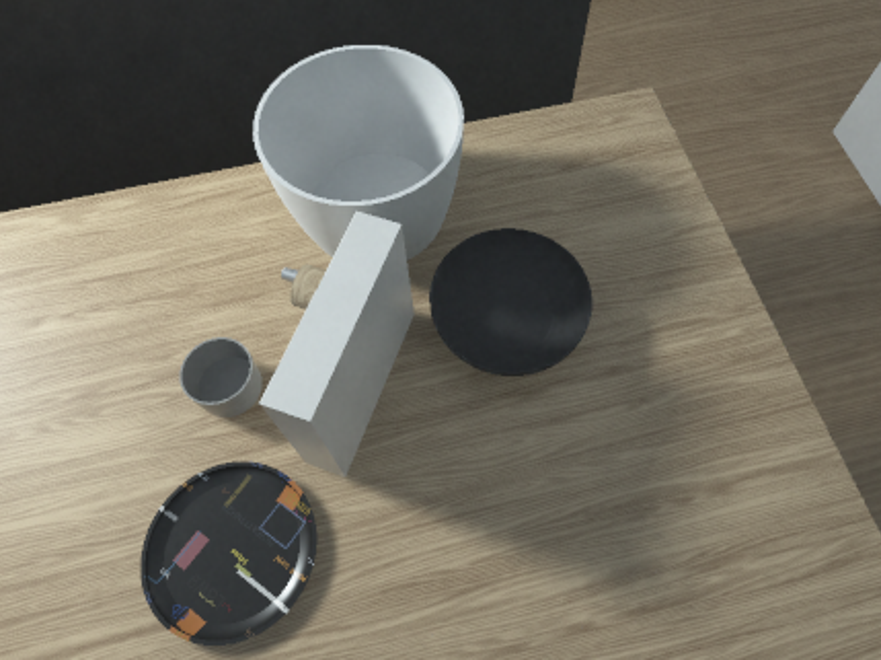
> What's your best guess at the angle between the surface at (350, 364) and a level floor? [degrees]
90 deg.
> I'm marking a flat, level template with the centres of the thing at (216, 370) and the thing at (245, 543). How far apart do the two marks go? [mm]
148 mm.
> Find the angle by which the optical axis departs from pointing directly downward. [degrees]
25 deg.
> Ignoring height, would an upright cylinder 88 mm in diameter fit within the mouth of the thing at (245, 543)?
Yep.
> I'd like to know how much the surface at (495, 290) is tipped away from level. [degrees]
0 deg.
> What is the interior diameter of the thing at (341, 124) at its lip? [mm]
182 mm.
